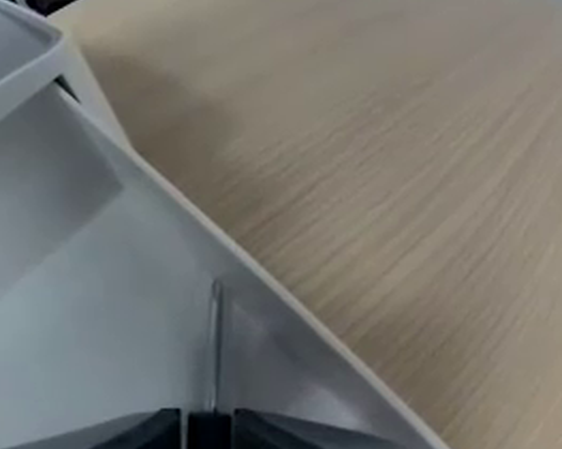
Query: What's the 3D distance the spot at pixel (291, 182) to the white box at (9, 315)? Answer in centimeters. Round it. Say it as you would aloud.
Result: Sixteen centimetres.
Query: How far from the camera would you say the white box at (9, 315) is? Answer in centimeters. Round it. Say it as you would aloud.
Result: Twelve centimetres.
Query: how far away is the spot at pixel (22, 174) from the camera in this shot
Answer in centimeters. Round it. Say it as you would aloud.
Result: Eleven centimetres.
Query: Taking depth into account, what's the distance between the spot at pixel (424, 375) and the spot at pixel (473, 326)? Answer in centimeters. Round it. Say it as you would aloud.
Result: Three centimetres.
Query: How far is the spot at pixel (456, 120) from where the picture was taken? Answer in centimeters. Round it. Say it as you would aloud.
Result: Twenty-one centimetres.
